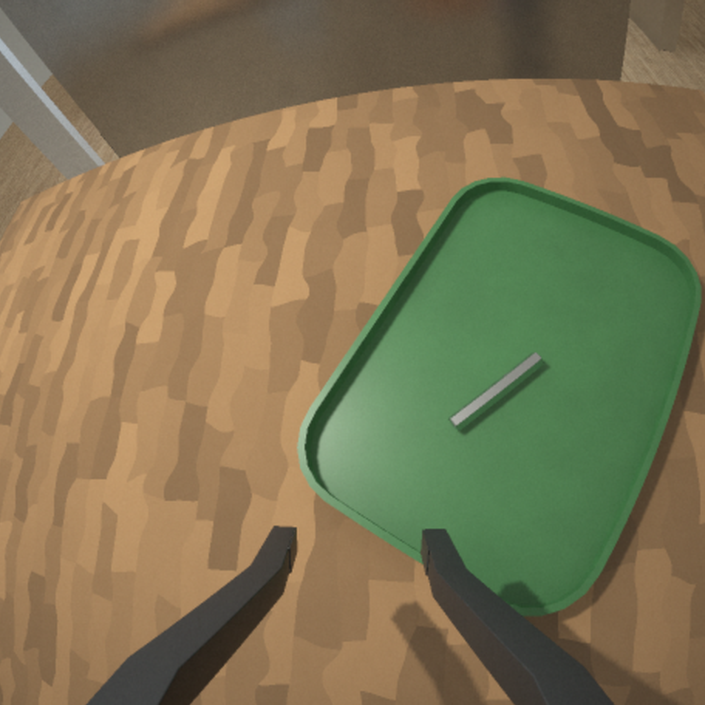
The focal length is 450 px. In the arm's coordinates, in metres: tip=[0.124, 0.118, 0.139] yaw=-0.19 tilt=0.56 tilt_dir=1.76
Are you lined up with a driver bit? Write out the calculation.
Driver bit: pixel (495, 391)
Going straight down, the gripper lands at: (386, 544)
Error right in the picture ~ 0.057 m
Error up in the picture ~ 0.073 m
Picture right, in the arm's axes = (cos(yaw), sin(yaw)) = (cos(-0.19), sin(-0.19)) = (0.982, -0.189)
Picture up, in the arm's axes = (-sin(yaw), cos(yaw)) = (0.189, 0.982)
Move = error right * picture right + error up * picture up = 0.057 * (0.982, -0.189) + 0.073 * (0.189, 0.982) = (0.070, 0.061) m
New position = tip + move = (0.124, 0.118) + (0.070, 0.061) = (0.194, 0.179) m
Length of the move = sqrt(0.070**2 + 0.061**2) = 0.093 m
Lined up (within 0.02 m)? 0.093 >= 0.02, so no
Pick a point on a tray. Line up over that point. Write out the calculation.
Tray: pixel (546, 435)
Going straight down, the gripper lands at: (386, 544)
Error right in the picture ~ 0.083 m
Error up in the picture ~ 0.051 m
Picture right, in the arm's axes = (cos(yaw), sin(yaw)) = (cos(-0.19), sin(-0.19)) = (0.982, -0.189)
Picture up, in the arm's axes = (-sin(yaw), cos(yaw)) = (0.189, 0.982)
Move = error right * picture right + error up * picture up = 0.083 * (0.982, -0.189) + 0.051 * (0.189, 0.982) = (0.091, 0.034) m
New position = tip + move = (0.124, 0.118) + (0.091, 0.034) = (0.215, 0.152) m
Length of the move = sqrt(0.091**2 + 0.034**2) = 0.097 m
Lined up to begin with (within 0.02 m)? 0.097 >= 0.02, so no
